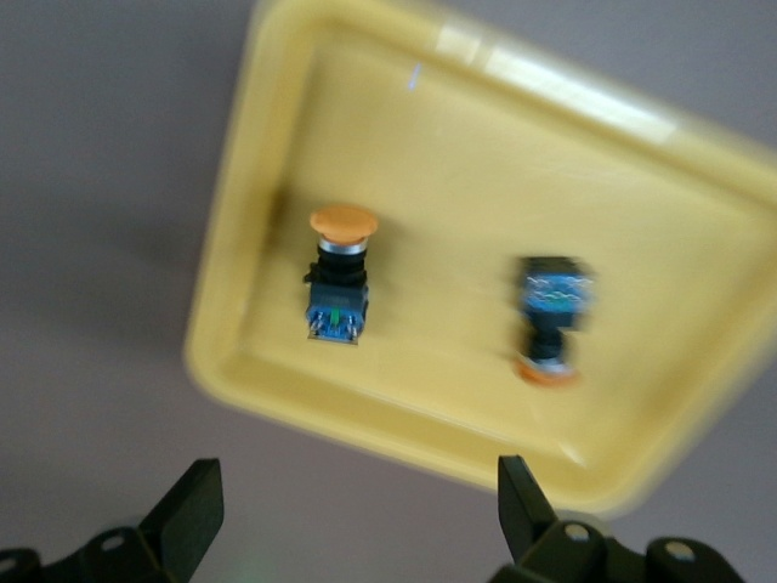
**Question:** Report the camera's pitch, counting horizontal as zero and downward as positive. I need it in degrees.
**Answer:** around 64°

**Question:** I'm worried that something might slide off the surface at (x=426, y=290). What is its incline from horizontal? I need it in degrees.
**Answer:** around 0°

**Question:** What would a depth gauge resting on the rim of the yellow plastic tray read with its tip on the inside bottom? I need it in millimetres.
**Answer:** around 23 millimeters

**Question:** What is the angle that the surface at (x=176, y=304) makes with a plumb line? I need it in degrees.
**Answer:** around 90°

